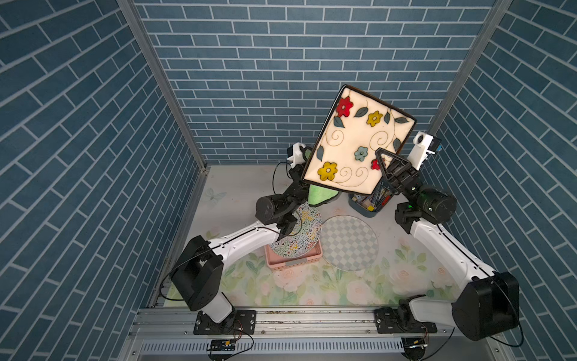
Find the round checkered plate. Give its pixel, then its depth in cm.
(349, 243), 93.7 cm
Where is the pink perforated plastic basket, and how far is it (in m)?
(275, 261), 0.870 m
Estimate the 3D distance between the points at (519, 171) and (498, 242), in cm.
24.3
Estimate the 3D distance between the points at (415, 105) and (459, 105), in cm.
16.6
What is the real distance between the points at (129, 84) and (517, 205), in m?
1.286
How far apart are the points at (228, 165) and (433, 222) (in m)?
1.046
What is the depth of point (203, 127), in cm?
107.8
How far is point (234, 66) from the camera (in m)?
0.868
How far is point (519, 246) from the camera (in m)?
0.673
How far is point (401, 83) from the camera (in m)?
0.922
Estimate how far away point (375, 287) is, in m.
0.831
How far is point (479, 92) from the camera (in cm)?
81.7
